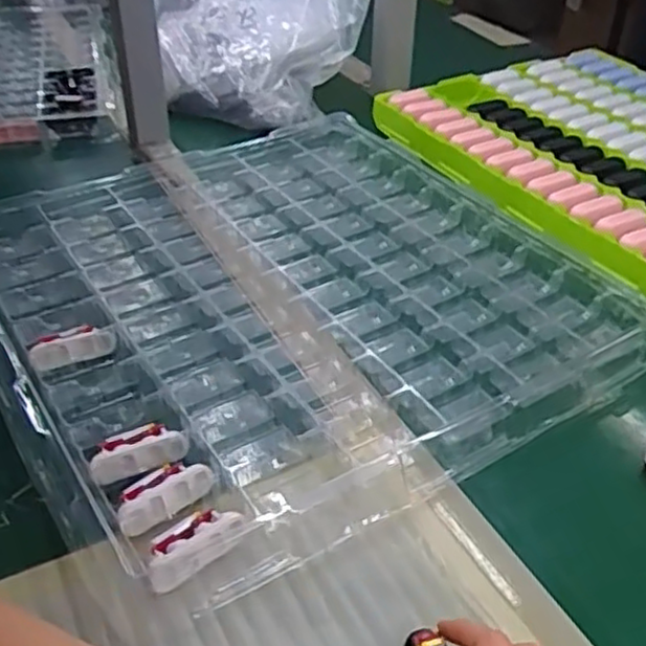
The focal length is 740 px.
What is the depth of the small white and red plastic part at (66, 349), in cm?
56.7
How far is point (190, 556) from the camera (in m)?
0.419
